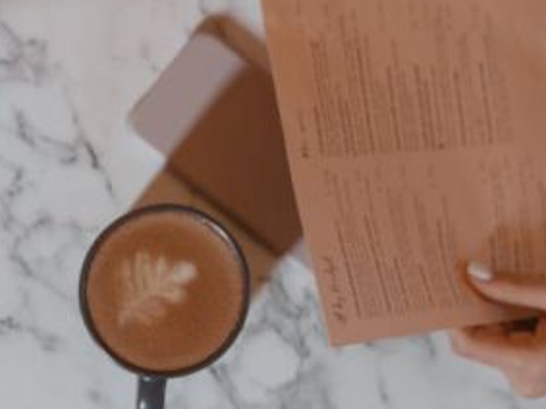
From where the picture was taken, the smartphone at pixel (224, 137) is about 688 millimetres away.
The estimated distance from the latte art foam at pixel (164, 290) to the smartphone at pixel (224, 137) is 89 millimetres.
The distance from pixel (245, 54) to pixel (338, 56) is 53 millimetres.
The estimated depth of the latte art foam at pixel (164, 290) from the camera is 644 millimetres.
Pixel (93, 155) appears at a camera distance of 697 millimetres.
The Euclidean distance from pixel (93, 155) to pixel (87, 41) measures 60 millimetres.
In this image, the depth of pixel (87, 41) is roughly 699 millimetres.
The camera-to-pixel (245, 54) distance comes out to 700 millimetres.
